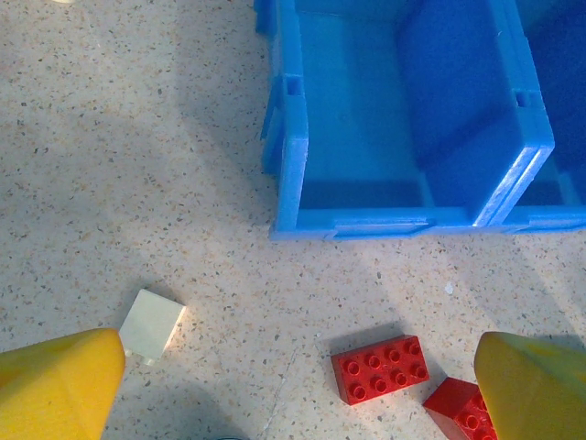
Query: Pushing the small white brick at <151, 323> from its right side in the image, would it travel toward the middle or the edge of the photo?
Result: the edge
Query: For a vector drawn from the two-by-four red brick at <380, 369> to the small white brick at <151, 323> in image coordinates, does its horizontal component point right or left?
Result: left
